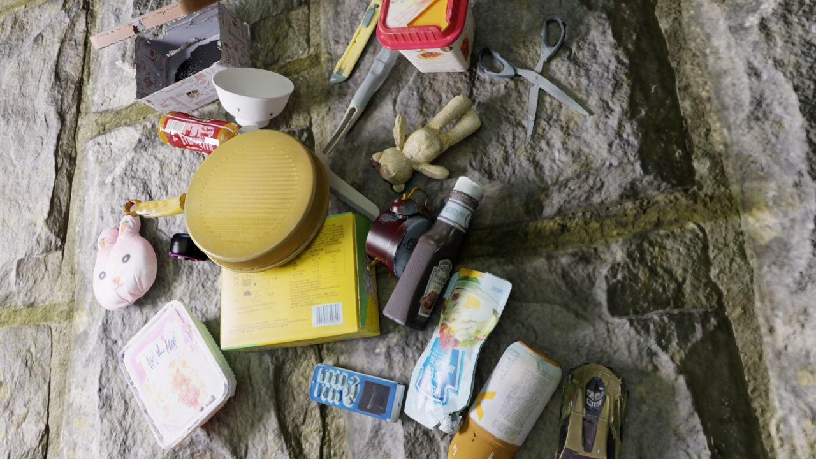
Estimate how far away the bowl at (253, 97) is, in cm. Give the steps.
Endpoints: (214, 87), (294, 87)
Real size ~ 12.0 cm
Size in the image = 294 - 214 = 80 px
Focal length ~ 580 px
Distance from the camera = focal length * real size / size in the image = 580 * 12.0 / 80 = 87.0 cm
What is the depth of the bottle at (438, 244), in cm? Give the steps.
Endpoints: (473, 180), (400, 324)
Real size ~ 19.8 cm
Size in the image = sqrt((473 - 400)**2 + (324 - 180)**2) = 161 px
Distance from the camera = focal length * real size / size in the image = 580 * 19.8 / 161 = 71.3 cm
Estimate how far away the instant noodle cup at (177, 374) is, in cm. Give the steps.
Endpoints: (146, 323), (206, 422)
Real size ~ 16.4 cm
Size in the image = sqrt((206 - 146)**2 + (422 - 323)**2) = 116 px
Distance from the camera = focal length * real size / size in the image = 580 * 16.4 / 116 = 82.0 cm
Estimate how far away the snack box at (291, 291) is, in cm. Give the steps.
Endpoints: (221, 280), (376, 280)
Real size ~ 20.8 cm
Size in the image = 376 - 221 = 155 px
Distance from the camera = focal length * real size / size in the image = 580 * 20.8 / 155 = 77.8 cm
